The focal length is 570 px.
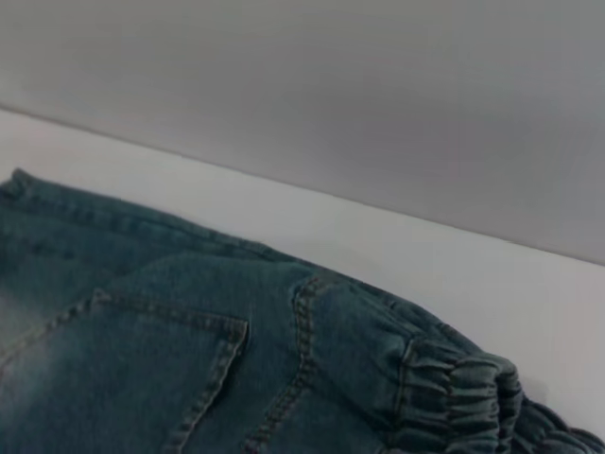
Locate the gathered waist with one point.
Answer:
(454, 397)

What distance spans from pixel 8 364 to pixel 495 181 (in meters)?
0.319

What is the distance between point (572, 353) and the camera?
0.978 ft

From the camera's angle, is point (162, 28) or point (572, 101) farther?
point (162, 28)

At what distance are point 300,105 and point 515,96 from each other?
13.4 cm

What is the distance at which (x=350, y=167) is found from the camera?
38.1cm

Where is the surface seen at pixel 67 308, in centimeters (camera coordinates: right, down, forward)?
(-16.1, 5.4, 38.5)

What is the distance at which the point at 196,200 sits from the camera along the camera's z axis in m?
0.445

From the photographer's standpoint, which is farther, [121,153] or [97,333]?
[121,153]

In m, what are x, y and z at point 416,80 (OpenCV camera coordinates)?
(0.056, -0.076, 0.298)

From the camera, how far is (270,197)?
42.8cm

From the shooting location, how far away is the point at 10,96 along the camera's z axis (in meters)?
0.590

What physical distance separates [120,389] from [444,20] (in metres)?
0.262

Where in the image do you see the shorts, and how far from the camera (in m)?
[189, 360], 0.330 m

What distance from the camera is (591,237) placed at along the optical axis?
12.72 inches

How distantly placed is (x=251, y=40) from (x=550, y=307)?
0.228 metres

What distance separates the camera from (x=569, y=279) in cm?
32.7

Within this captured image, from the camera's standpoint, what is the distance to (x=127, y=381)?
33.4 cm
